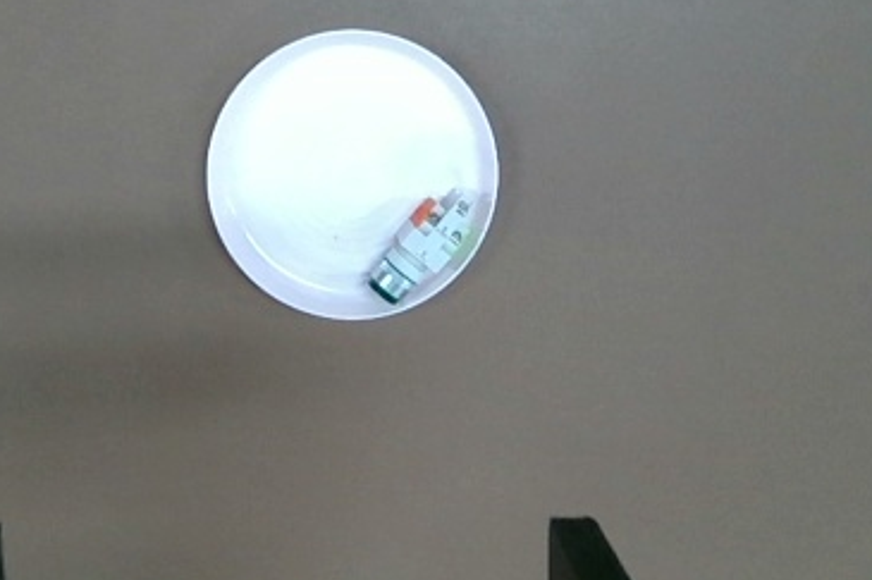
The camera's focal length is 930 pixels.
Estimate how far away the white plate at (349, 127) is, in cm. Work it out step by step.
True size ~ 18.4 cm
Opposite edges: (209, 175), (498, 175)
Size in the image = 498 - 209 = 289 px
Distance from the camera = focal length * true size / size in the image = 930 * 18.4 / 289 = 59.2 cm
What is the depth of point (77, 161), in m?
0.60
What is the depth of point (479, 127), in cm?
58.8
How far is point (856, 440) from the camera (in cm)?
62.7
